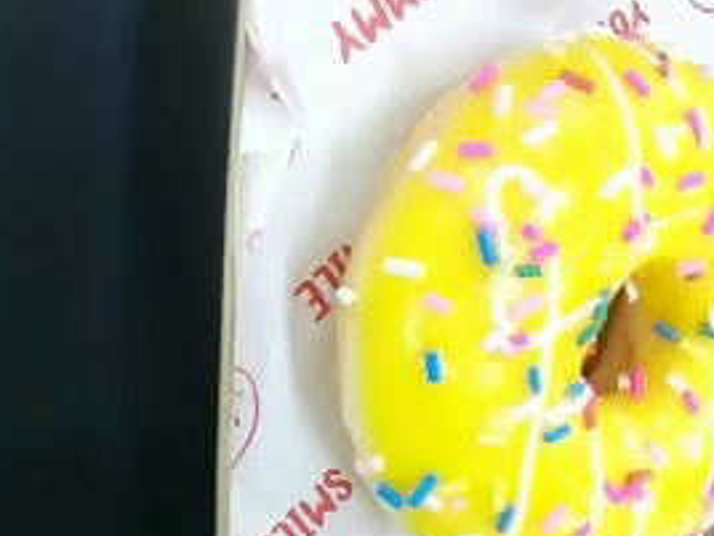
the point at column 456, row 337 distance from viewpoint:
125 mm
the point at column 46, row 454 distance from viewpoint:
163 mm
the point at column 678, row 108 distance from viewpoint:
133 mm
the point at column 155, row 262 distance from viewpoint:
165 mm
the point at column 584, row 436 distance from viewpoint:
136 mm
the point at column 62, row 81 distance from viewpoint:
154 mm
